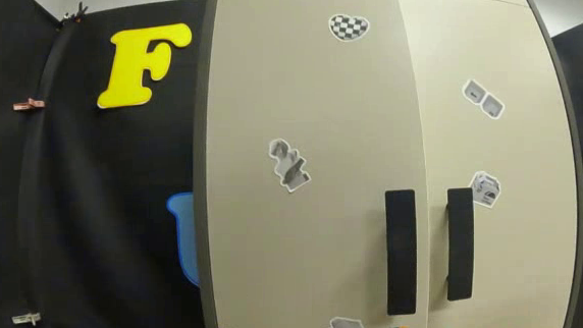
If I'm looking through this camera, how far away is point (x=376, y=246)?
33.1 centimetres

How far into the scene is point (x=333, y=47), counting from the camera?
37.6 centimetres

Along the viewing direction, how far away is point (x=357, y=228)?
33.9 centimetres

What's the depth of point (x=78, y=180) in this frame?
80.4 centimetres

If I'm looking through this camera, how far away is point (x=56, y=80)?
83.2 centimetres

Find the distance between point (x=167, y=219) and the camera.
84.1 centimetres

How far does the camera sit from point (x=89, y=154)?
83.0 centimetres

